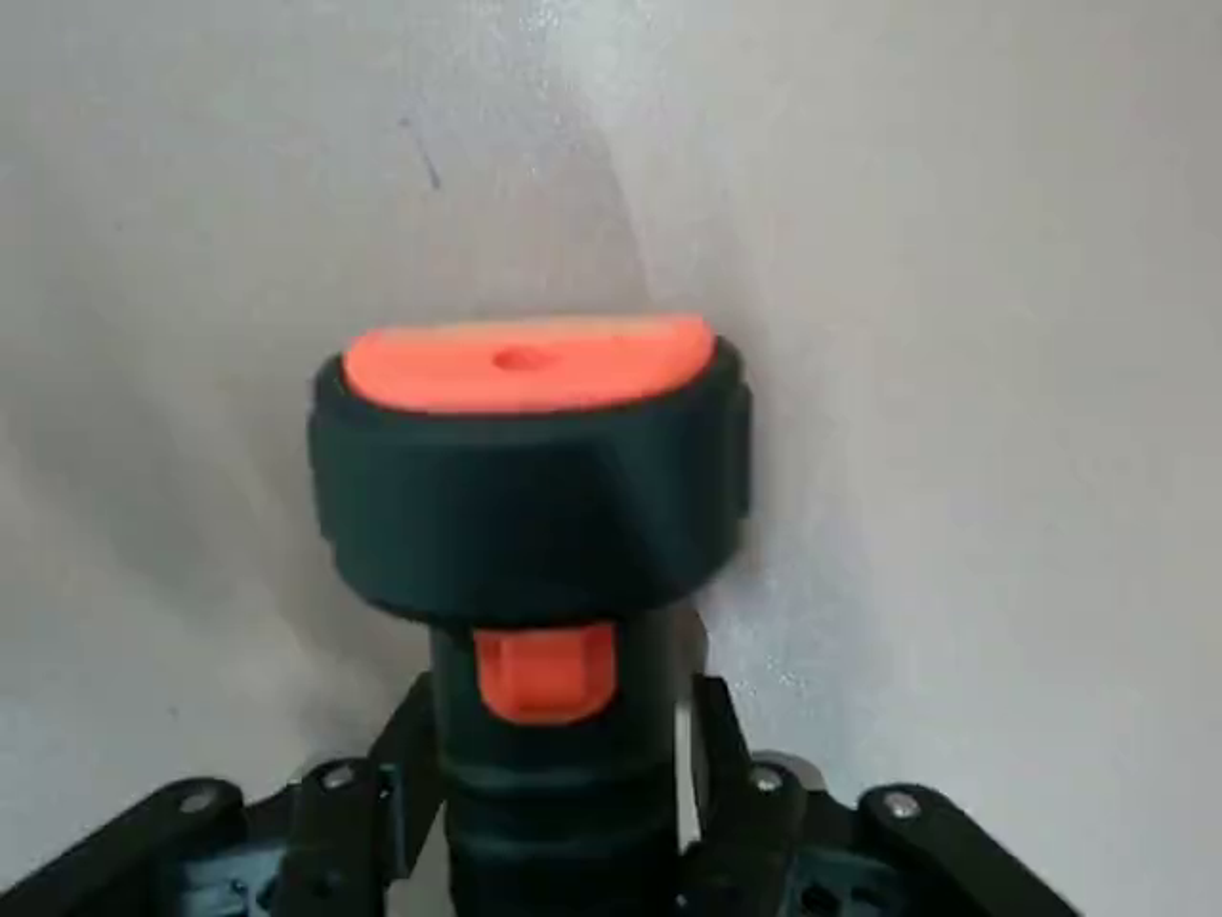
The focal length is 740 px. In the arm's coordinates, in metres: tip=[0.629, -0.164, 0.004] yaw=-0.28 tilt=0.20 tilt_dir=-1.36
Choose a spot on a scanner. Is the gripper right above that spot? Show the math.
Scanner: pixel (531, 507)
Where the gripper would land: (574, 701)
Gap right in the image: about -0.005 m
Gap up in the image: about 0.065 m
Image right, in the arm's axes = (cos(yaw), sin(yaw)) = (cos(-0.28), sin(-0.28)) = (0.961, -0.276)
Image up, in the arm's axes = (-sin(yaw), cos(yaw)) = (0.276, 0.961)
Move = gap right * image right + gap up * image up = -0.005 * (0.961, -0.276) + 0.065 * (0.276, 0.961) = (0.013, 0.064) m
Target = tip + move = (0.629, -0.164) + (0.013, 0.064) = (0.642, -0.100) m
Length of the move = sqrt(0.013^2 + 0.064^2) = 0.065 m
Lined up (within 0.02 m)? 0.065 >= 0.02, so no
